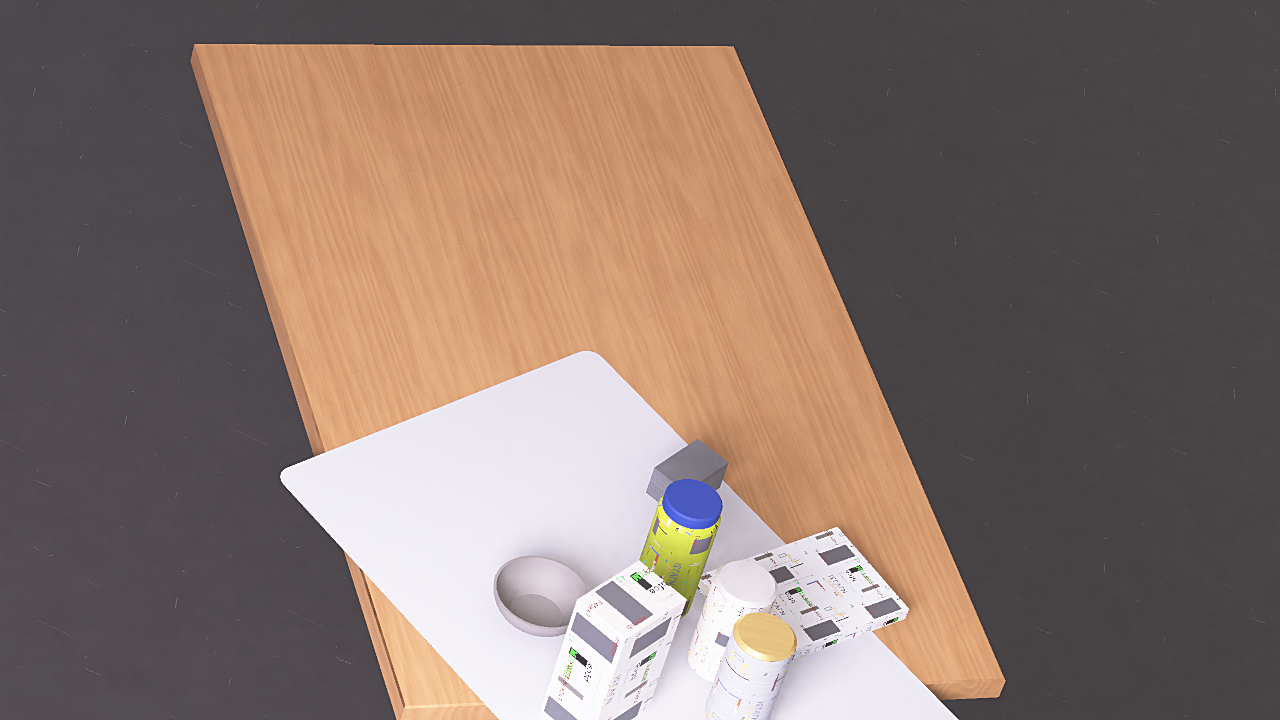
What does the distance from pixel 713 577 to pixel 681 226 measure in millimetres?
566

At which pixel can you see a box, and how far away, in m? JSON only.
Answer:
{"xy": [615, 648], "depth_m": 4.746}

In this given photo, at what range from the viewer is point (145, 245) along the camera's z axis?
6592mm

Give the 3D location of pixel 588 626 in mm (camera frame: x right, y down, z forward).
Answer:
(-50, 261, 4760)

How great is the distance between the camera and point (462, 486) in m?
5.067

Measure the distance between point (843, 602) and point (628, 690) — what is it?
33.1 centimetres

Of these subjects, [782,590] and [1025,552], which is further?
[1025,552]

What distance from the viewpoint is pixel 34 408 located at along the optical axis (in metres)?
6.312

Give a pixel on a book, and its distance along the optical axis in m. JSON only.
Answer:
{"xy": [825, 591], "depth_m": 5.060}

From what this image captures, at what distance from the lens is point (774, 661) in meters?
4.820

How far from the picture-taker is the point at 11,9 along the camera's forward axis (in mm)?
6886

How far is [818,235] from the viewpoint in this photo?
273.54 inches

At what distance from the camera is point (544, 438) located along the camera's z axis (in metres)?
5.150

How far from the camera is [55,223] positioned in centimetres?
658.1

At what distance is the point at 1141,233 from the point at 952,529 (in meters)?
0.767

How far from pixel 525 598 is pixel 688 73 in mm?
923

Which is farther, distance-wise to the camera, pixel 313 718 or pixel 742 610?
pixel 313 718

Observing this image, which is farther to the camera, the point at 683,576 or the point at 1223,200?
the point at 1223,200

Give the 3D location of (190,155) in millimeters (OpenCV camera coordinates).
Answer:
(-624, -284, 6749)
